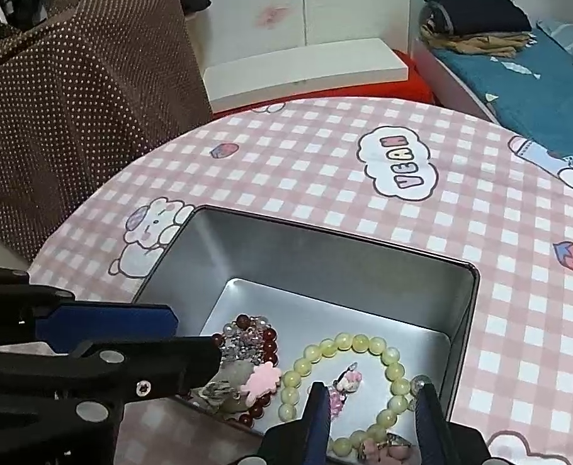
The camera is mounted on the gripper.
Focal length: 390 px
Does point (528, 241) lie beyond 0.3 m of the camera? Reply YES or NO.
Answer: NO
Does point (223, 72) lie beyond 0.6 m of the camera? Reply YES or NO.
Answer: YES
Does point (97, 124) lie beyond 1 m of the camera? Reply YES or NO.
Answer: NO
